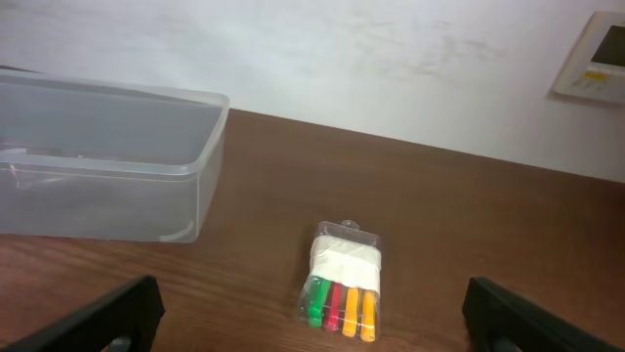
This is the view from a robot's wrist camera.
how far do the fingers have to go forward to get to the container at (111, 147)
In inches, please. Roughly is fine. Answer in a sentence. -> Depth-wise, along the approach, the container at (111, 147) lies in front of the fingers by 13 inches.
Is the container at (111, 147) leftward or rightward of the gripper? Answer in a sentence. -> Relative to my fingers, the container at (111, 147) is on my left.
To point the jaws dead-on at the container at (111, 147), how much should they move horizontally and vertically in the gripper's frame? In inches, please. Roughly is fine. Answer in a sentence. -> In the gripper's own frame, pointing the fingers straight at the container at (111, 147) calls for a shift of 11 inches to the left and 3 inches down.
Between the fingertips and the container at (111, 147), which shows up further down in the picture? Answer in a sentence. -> In the picture, the fingertips appear further down.
